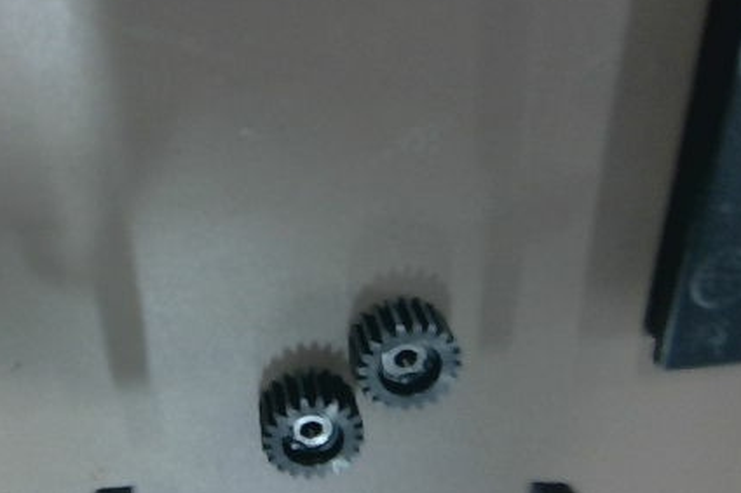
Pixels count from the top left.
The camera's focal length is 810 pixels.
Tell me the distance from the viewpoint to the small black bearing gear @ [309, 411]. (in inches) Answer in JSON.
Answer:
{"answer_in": 6.6}
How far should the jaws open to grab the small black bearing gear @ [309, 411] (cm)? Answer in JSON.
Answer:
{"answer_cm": 2.1}
